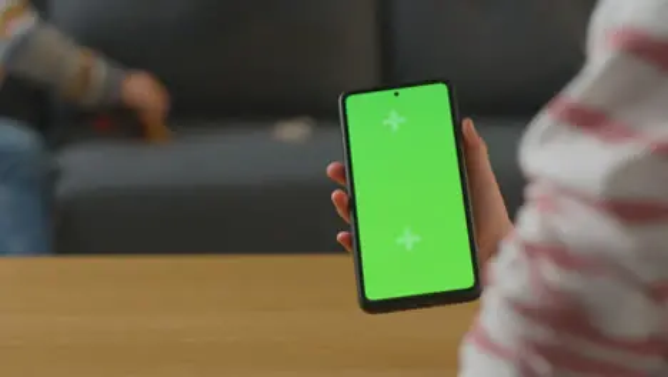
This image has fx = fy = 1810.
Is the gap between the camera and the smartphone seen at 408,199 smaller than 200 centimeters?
yes
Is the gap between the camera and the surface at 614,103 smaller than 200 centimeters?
yes
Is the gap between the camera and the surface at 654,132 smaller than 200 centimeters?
yes
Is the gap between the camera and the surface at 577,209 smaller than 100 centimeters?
yes
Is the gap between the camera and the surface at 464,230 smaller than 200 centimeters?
yes
